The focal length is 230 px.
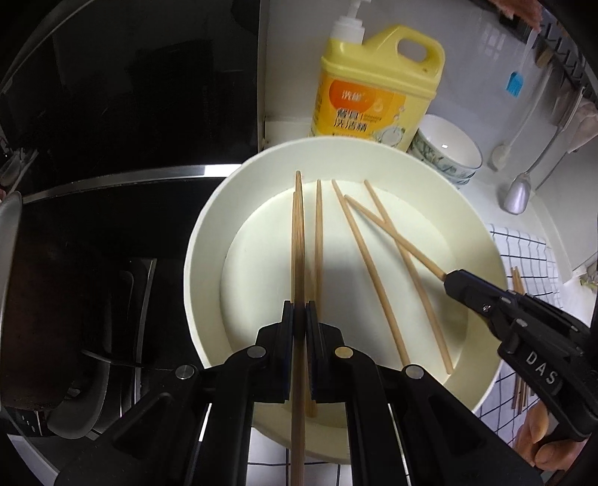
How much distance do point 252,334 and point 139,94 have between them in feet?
0.947

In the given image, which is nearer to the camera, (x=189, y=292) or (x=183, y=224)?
(x=189, y=292)

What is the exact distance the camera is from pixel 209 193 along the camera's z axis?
0.272 m

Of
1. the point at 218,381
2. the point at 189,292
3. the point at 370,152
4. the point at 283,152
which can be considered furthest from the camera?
the point at 370,152

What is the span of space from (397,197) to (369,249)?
0.095m

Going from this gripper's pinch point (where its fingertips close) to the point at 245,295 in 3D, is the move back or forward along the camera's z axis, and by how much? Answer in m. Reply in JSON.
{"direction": "forward", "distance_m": 0.058}

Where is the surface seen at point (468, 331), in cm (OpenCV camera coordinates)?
(18.2, 8.7, 18.6)

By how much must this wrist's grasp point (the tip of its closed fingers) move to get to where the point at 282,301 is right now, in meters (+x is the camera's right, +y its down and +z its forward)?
(-0.014, 0.008, 0.060)

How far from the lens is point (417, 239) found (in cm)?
24.0

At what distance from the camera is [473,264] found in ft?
0.681

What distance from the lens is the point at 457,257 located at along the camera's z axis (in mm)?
230

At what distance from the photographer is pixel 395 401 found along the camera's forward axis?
65 millimetres

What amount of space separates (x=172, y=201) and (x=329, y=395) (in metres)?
0.285

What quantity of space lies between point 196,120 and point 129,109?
9.6 cm

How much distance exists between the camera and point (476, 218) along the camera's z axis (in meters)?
0.198

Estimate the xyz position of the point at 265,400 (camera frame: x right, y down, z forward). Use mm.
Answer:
(-12, 52, 67)

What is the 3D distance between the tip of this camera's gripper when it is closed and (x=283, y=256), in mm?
86

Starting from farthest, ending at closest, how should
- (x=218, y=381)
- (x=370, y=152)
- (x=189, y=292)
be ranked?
(x=370, y=152) → (x=189, y=292) → (x=218, y=381)

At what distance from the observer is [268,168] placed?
0.209m

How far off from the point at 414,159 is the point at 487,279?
0.158 meters

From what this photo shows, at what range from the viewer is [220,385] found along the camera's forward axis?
2.36 inches

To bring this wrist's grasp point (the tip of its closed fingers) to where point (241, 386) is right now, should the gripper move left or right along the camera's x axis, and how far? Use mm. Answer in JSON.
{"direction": "left", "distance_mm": 18}

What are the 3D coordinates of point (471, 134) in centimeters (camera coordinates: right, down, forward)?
(32.0, -21.5, 29.6)

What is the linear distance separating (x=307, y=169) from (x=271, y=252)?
0.101 meters

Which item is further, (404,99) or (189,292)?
(404,99)

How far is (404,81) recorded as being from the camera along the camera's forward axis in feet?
0.569
